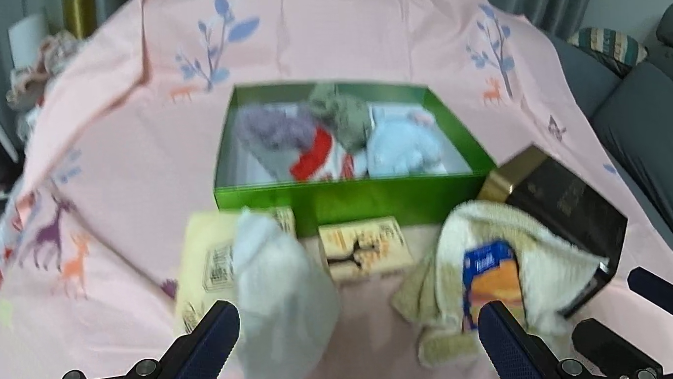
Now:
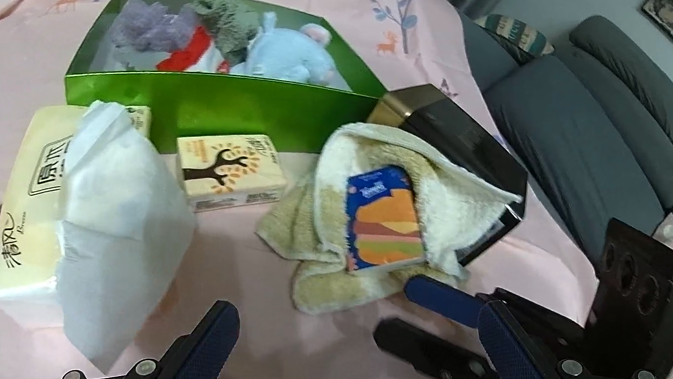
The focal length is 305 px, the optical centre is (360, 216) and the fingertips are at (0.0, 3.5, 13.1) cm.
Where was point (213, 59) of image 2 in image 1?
[337, 154]
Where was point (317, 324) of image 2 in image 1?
[437, 377]
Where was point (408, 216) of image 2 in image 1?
[513, 284]
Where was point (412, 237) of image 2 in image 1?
[516, 303]
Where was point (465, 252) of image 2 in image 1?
[566, 306]
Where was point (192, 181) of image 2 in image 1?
[335, 268]
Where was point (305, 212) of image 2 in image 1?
[429, 286]
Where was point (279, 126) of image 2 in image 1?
[403, 206]
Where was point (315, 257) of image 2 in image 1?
[436, 323]
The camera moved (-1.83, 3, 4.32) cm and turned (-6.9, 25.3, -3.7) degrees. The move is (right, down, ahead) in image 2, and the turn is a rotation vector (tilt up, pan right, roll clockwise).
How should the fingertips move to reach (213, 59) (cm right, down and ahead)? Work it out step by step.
Match in image 1: (337, 154)
Lens distortion: too large to triangulate
Estimated depth ≈ 19.6 cm
Right of the camera ≈ -11.5 cm
Down from the camera ≈ -12.3 cm
Offset = (right, down, depth) - fingertips = (-11.5, -12.3, 19.6) - (0.0, 3.5, 13.1) = (-11.5, -15.8, 6.5) cm
Would the fingertips close on that exact spot? no
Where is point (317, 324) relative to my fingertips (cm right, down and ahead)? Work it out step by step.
Match in image 1: (437, 377)
Lens distortion: too large to triangulate
Estimated depth ≈ 17.8 cm
Right of the camera ≈ -2.6 cm
Down from the camera ≈ 6.7 cm
Offset = (right, down, depth) - fingertips = (-2.6, 6.7, 17.8) - (0.0, 3.5, 13.1) = (-2.6, 3.2, 4.7) cm
Would the fingertips close on that exact spot? no
